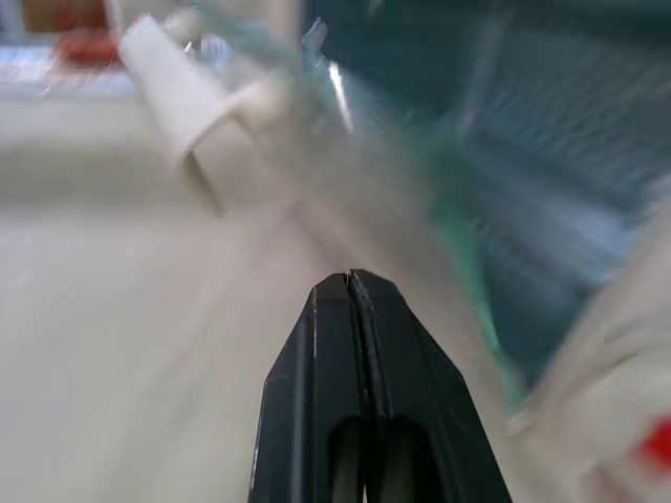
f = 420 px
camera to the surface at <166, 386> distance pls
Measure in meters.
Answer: 0.205 m
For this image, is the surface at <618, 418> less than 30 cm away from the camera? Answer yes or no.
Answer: yes
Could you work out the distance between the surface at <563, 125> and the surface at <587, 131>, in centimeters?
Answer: 2.2 cm
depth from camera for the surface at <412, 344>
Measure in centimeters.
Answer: 6.8 cm
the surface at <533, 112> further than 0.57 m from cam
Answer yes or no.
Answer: no
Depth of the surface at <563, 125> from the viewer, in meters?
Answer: 0.340 m
